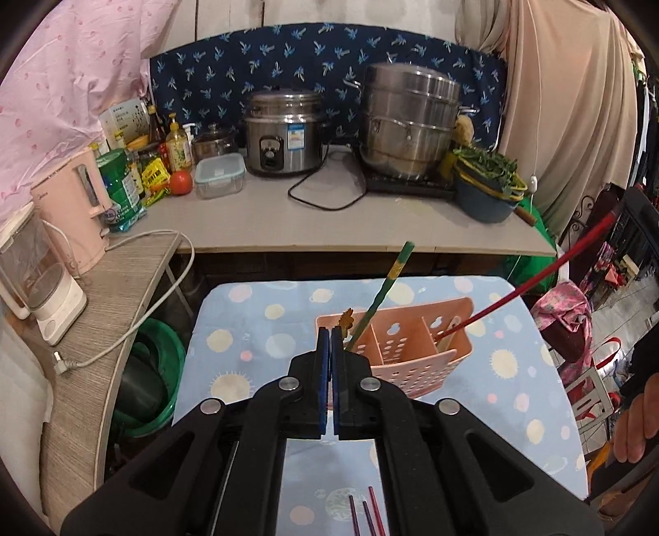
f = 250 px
Q: What is the depth value of the point at (238, 175)? Write numbers in words.
A: Sixty-two centimetres.
Q: From where this photo was taken, how far away is the point at (211, 78)? Write numbers in words.
A: Sixty-nine centimetres.
Q: How do the point at (236, 255) and the point at (356, 361) compare, which is closer to the camera?
A: The point at (356, 361).
Q: How far off is the point at (500, 341) from whoever took this picture? Write numbers in words.
A: Thirty-eight centimetres.
Q: Guess how far the point at (303, 384) is from the lens. Write numbers in words.
A: Eight centimetres.
Q: Give me the depth of the point at (430, 378). Write numbers in words.
A: Twenty-eight centimetres.
Q: Q: distance between the point at (238, 175) and the point at (211, 78)? Write numbers in words.
A: Fifty-two centimetres.
